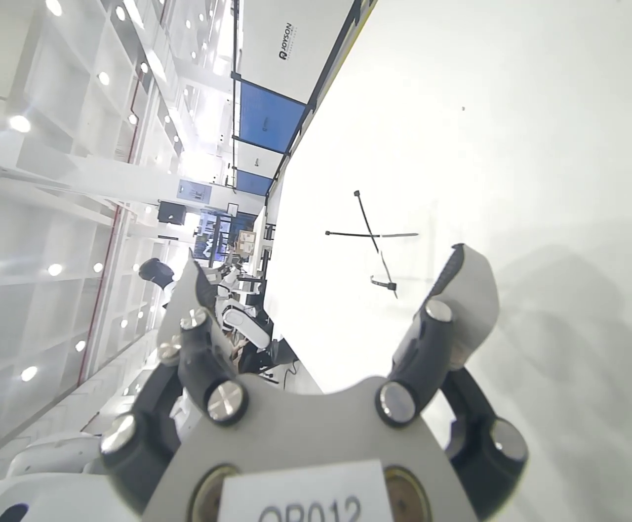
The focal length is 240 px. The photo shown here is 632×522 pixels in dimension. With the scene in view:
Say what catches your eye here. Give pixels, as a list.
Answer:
- zip ties (372, 234)

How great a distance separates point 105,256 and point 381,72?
787.1 cm

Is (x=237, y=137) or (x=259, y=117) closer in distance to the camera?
(x=259, y=117)

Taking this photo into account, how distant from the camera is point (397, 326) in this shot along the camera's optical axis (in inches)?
7.64

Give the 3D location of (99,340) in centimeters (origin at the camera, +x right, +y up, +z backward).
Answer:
(-546.1, -226.5, -540.6)

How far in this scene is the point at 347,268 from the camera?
297 millimetres

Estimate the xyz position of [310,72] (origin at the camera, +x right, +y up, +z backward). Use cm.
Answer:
(-10.8, 208.3, -261.9)

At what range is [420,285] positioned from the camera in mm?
178

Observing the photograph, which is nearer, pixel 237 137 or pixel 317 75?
pixel 317 75

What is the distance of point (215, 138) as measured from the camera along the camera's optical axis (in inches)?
246.76

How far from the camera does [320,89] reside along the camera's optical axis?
2.824 meters

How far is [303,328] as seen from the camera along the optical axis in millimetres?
412

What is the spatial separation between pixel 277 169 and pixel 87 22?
179.54 inches

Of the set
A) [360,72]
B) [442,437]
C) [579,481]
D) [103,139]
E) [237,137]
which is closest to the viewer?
[579,481]

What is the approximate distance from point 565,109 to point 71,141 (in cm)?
722.2

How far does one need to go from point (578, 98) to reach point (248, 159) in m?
4.869

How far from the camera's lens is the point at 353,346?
0.820ft

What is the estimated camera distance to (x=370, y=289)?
0.240 m
